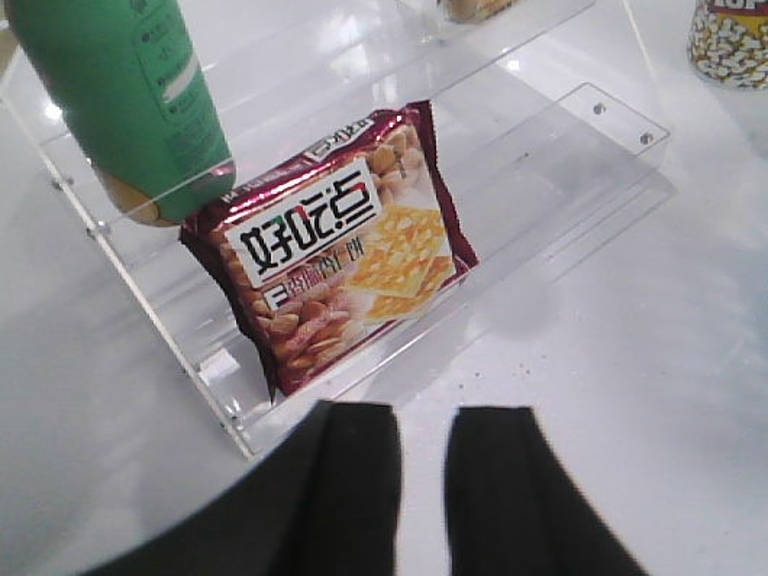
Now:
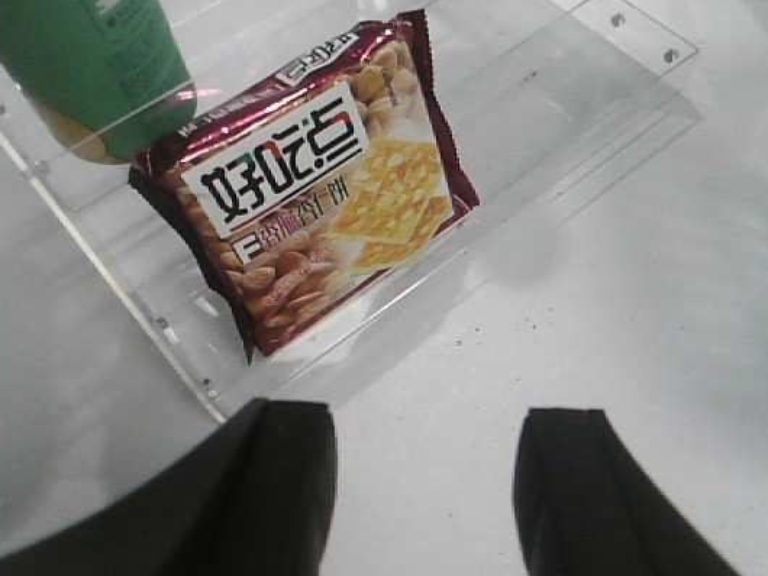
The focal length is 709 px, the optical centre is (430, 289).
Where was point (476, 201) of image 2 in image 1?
[475, 261]
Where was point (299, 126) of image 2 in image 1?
[323, 194]
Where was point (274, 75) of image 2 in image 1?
[302, 153]
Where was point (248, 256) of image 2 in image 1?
[276, 304]
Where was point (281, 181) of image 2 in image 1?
[307, 240]
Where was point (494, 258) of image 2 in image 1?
[492, 312]
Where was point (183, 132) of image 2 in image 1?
[225, 198]
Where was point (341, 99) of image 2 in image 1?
[359, 171]
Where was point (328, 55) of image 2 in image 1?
[348, 137]
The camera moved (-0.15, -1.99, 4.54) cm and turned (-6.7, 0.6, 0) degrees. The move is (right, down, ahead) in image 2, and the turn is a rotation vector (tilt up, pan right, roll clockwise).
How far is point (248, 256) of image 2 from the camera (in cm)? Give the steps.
Match in image 1: (276, 304)
Lens distortion: small
Without the rotation = (276, 304) rotated by (6.7, -0.6, 0) degrees = (268, 221)
Parallax in y = 221 - 256 = -35 px
Pixels from centre = 221 - 289 = -68 px
Depth = (focal length * move down - pixels from centre * move ahead) / parallax = (709 * (-1.99) - (-68) * 4.54) / (-35) = (-1410.91 - (-308.72)) / (-35) = -1102.19 / (-35) = 31.5 cm
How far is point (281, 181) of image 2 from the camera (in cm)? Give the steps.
Match in image 1: (307, 240)
Lens distortion: small
Without the rotation = (307, 240) rotated by (6.7, -0.6, 0) degrees = (297, 155)
Parallax in y = 155 - 181 = -26 px
Pixels from centre = 155 - 289 = -134 px
Depth = (focal length * move down - pixels from centre * move ahead) / parallax = (709 * (-1.99) - (-134) * 4.54) / (-26) = (-1410.91 - (-608.36)) / (-26) = -802.55 / (-26) = 30.9 cm
